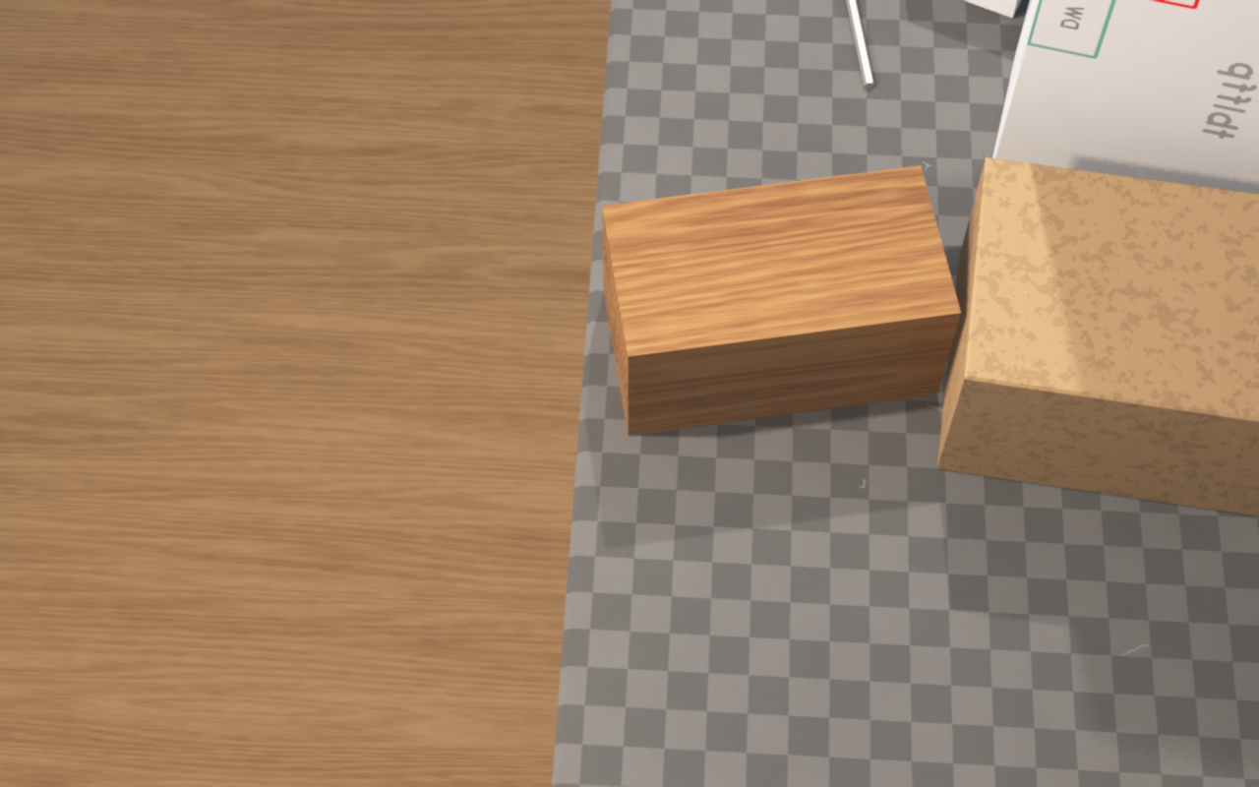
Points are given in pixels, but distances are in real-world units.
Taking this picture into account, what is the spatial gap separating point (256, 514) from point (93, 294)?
0.874 ft

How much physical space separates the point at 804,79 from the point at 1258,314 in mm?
184

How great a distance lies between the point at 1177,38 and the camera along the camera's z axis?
1.808ft

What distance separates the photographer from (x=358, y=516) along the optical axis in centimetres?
159.0

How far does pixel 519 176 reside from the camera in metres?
1.754

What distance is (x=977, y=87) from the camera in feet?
2.168

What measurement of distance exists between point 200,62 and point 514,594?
0.620 meters

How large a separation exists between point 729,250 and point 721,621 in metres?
0.108

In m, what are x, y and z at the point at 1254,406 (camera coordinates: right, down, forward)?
(0.172, 0.004, 0.536)

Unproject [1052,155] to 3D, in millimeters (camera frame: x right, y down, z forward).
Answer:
(133, -75, 610)

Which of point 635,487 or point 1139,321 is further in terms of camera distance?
point 635,487

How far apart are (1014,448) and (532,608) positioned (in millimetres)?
1010

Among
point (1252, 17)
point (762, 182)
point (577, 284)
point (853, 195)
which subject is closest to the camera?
point (1252, 17)

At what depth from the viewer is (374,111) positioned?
5.870 ft

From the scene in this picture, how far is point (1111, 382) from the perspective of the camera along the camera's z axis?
540mm

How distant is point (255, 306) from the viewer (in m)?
1.688

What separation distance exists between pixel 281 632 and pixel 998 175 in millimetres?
1071

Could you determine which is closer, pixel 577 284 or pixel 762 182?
pixel 762 182

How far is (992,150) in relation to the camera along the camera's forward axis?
2.127 feet

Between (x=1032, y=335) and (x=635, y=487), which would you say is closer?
(x=1032, y=335)

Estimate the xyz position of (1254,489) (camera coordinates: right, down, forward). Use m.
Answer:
(0.183, 0.028, 0.568)

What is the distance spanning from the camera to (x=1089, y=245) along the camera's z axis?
22.12 inches

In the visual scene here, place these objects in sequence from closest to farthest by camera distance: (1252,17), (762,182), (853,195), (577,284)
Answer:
(1252,17) < (853,195) < (762,182) < (577,284)
